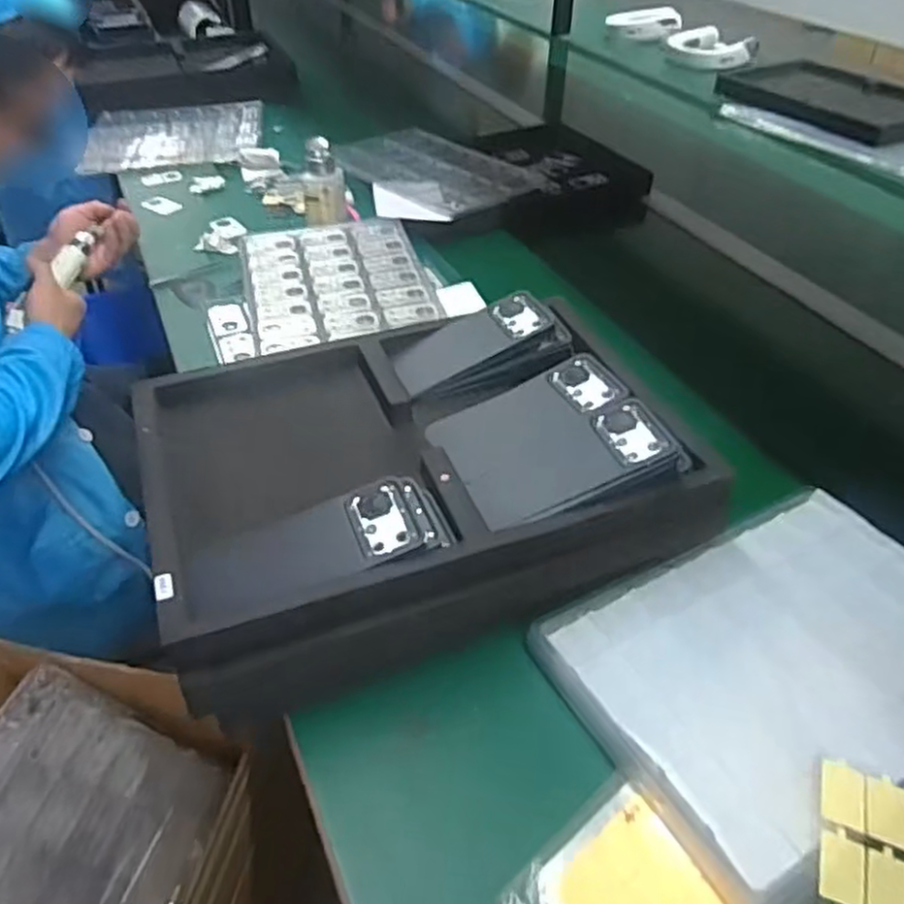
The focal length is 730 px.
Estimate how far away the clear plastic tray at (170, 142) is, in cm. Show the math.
Opposite edges: (86, 144), (262, 131)
Real span: about 33.9 cm
Span in the image = sqrt((262 - 86)^2 + (144 - 131)^2) = 176 px
Distance = focal length * real span / span in the image = 730 * 33.9 / 176 = 140.6 cm
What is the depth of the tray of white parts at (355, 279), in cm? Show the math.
Opposite edges: (247, 304), (424, 267)
Real span: about 23.7 cm
Span in the image = sqrt((424 - 247)^2 + (304 - 267)^2) = 181 px
Distance = focal length * real span / span in the image = 730 * 23.7 / 181 = 95.6 cm
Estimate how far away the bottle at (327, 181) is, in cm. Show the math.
Opposite edges: (318, 136), (328, 226)
Real span: about 13.4 cm
Span in the image = sqrt((328 - 318)^2 + (226 - 136)^2) = 91 px
Distance = focal length * real span / span in the image = 730 * 13.4 / 91 = 107.5 cm
